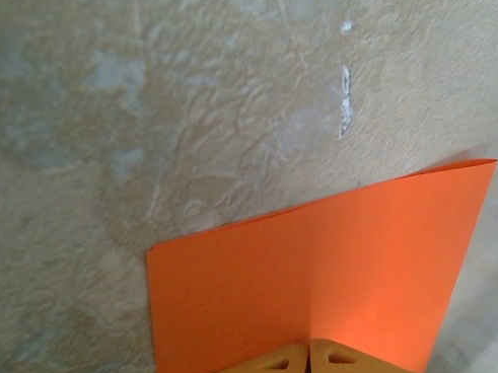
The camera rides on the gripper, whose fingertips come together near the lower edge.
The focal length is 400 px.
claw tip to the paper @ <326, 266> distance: 0.026 meters
